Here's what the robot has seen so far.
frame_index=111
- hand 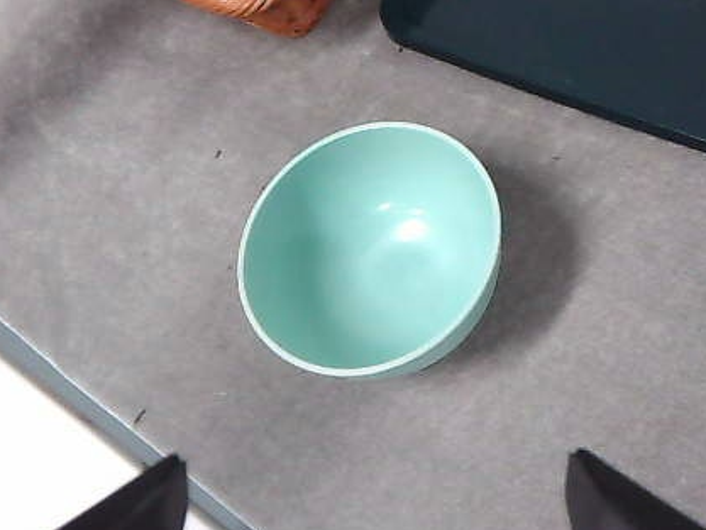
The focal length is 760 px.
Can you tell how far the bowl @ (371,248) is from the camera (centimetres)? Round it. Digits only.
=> 39
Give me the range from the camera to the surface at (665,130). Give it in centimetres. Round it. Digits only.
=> 35
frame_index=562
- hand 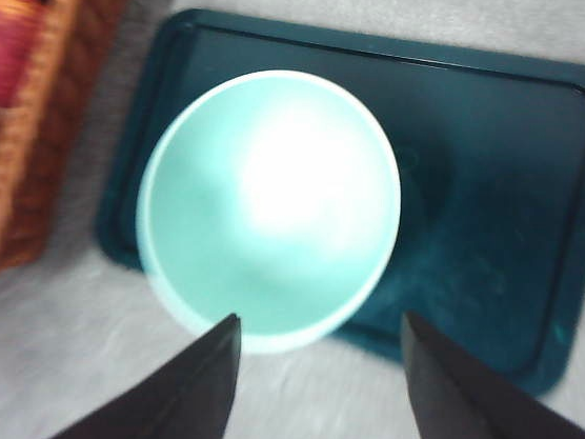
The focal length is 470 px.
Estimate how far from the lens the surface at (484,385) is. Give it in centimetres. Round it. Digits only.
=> 8
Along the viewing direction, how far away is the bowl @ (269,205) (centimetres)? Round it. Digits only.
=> 27
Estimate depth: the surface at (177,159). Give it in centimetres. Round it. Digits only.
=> 24
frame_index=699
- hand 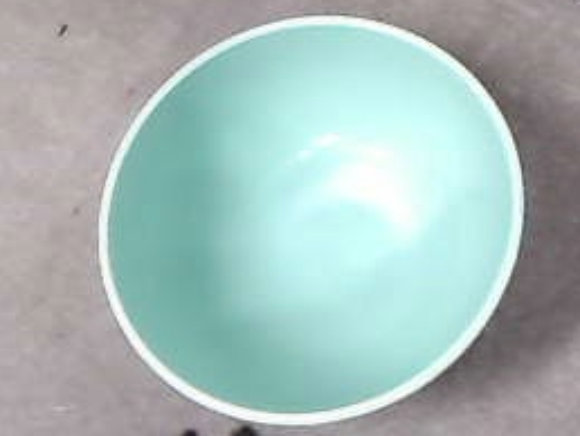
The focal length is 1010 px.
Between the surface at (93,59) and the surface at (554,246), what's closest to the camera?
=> surface at (554,246)
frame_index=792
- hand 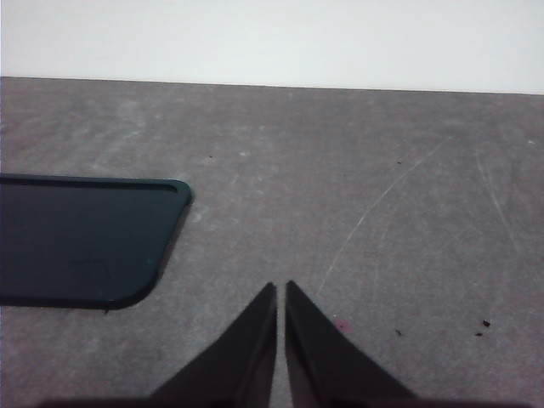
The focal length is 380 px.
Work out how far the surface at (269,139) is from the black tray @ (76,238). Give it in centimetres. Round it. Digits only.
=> 26
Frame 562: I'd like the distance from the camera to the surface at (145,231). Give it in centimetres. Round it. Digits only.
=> 23
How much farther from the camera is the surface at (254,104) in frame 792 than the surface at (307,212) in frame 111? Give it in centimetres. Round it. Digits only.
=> 22
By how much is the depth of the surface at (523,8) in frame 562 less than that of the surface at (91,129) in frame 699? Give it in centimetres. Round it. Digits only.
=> 14
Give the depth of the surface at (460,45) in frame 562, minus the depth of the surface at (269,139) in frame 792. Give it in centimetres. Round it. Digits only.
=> -25
